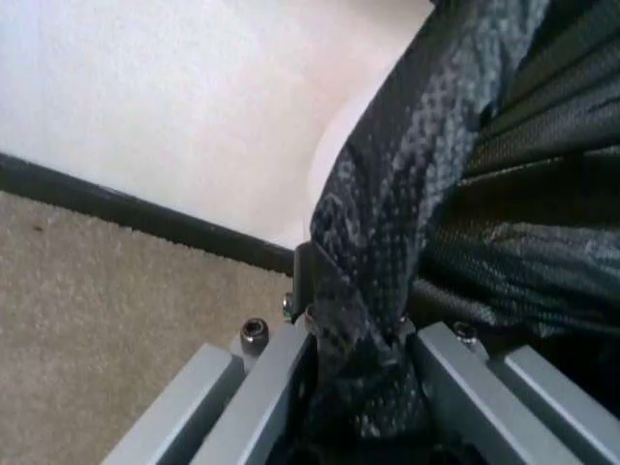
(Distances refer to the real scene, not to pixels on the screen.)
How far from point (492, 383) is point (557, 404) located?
13mm

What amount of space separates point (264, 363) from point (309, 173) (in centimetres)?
35.0

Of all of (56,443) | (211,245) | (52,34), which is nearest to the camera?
(52,34)

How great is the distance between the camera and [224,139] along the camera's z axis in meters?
0.372

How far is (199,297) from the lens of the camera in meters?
0.482

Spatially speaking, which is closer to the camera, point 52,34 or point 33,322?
point 52,34

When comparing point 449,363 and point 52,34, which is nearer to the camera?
point 449,363

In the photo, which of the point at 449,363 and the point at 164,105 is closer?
the point at 449,363

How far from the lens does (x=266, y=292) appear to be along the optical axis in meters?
0.555

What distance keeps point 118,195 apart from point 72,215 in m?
0.069

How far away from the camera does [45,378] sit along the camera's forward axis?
34.5 cm

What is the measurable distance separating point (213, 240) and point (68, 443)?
0.844 ft

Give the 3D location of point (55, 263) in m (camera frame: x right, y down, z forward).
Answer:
(-0.319, 0.028, 0.390)

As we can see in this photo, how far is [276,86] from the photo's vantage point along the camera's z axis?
329mm

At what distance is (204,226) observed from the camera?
1.577 feet

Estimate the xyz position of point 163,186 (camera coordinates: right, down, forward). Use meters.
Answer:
(-0.196, -0.048, 0.419)

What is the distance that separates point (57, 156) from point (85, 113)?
2.91 inches

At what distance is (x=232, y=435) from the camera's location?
6.3 cm

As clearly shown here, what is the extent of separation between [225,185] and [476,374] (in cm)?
39.1

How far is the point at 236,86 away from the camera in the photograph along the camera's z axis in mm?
326

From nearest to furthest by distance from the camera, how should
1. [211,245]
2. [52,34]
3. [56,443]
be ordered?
1. [52,34]
2. [56,443]
3. [211,245]

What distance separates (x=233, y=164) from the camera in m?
0.401

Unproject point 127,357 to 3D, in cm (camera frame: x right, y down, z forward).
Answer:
(-23.2, 11.9, 39.7)
